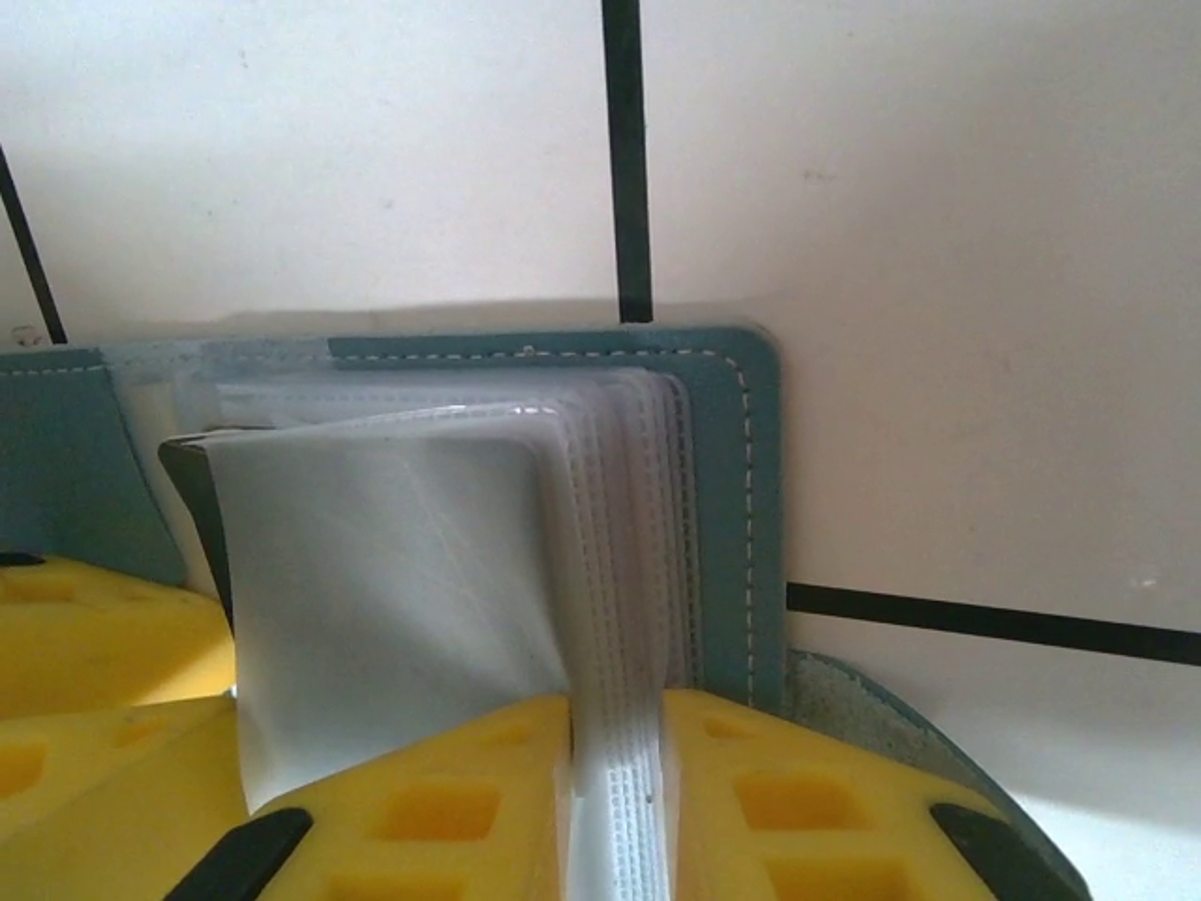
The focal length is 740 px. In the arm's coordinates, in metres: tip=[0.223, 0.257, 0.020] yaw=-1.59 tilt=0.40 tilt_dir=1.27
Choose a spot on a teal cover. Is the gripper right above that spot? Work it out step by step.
Teal cover: at (723, 488)
Going straight down, the gripper lands at: (616, 732)
Offset right in the picture ≈ 0.011 m
Offset up in the picture ≈ 0.032 m
Picture right, in the arm's axes = (cos(yaw), sin(yaw)) = (cos(-1.59), sin(-1.59)) = (-0.019, -1.000)
Picture up, in the arm's axes = (-sin(yaw), cos(yaw)) = (1.000, -0.019)
Move = offset right · picture right + offset up · picture up = 0.011 · (-0.019, -1.000) + 0.032 · (1.000, -0.019) = (0.032, -0.012) m
Goal = tip + move = (0.223, 0.257) + (0.032, -0.012) = (0.255, 0.245) m
Distance to move = √(0.032² + (-0.012)²) = 0.034 m
Lined up (within 0.02 m)? 0.034 ≥ 0.02, so no
